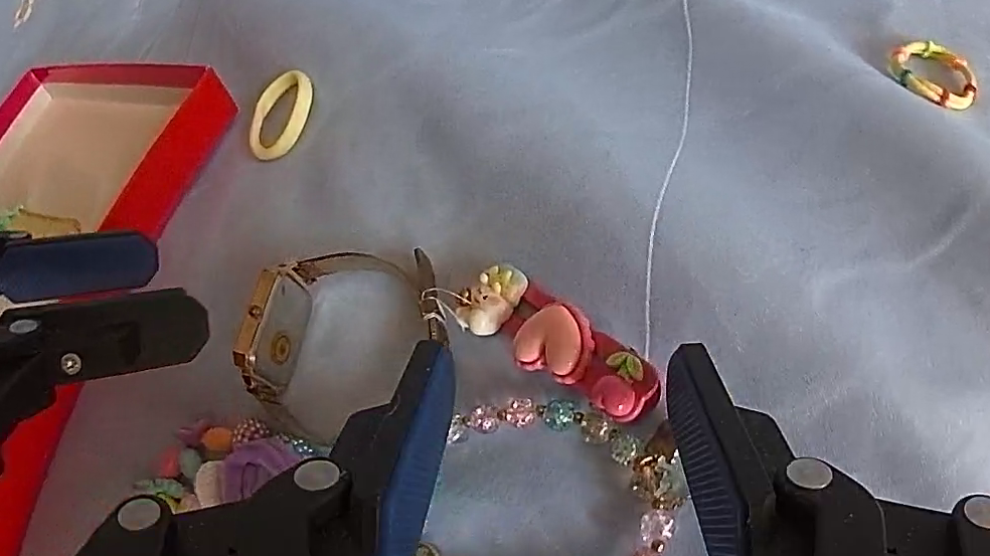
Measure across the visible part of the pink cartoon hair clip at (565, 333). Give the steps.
Actual size ≈ 1.7 cm
Edges: (541, 371), (580, 311)
Size in the image = √((580 - 541)² + (371 - 311)²) = 72 px
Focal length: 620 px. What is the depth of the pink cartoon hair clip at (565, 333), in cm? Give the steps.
Depth = focal length · actual size / size in the image = 620 · 1.7 / 72 = 14.6 cm
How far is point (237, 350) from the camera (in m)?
0.152
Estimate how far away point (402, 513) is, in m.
0.078
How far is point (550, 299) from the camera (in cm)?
15.7
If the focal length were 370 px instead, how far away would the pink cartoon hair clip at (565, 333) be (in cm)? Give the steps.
Depth = focal length · actual size / size in the image = 370 · 1.7 / 72 = 8.7 cm
